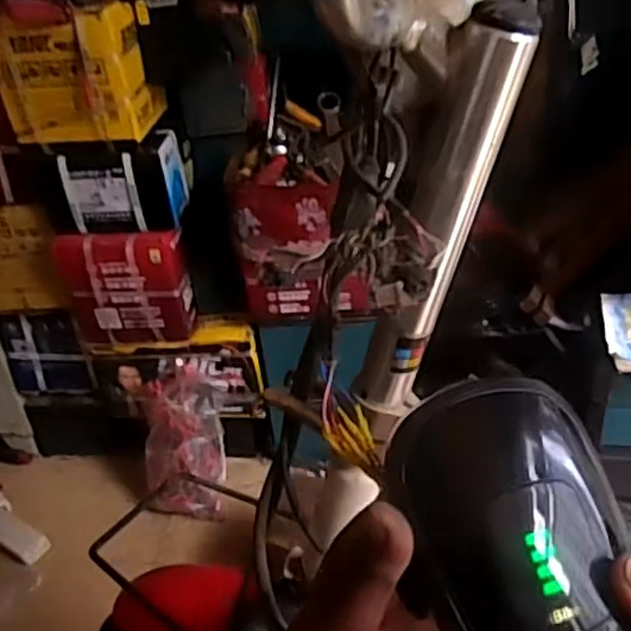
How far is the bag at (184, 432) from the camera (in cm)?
136.5
